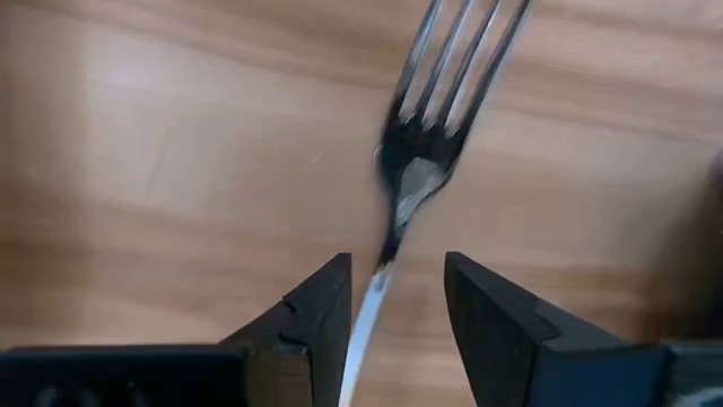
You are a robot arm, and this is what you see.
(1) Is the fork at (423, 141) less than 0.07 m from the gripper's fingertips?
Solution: yes
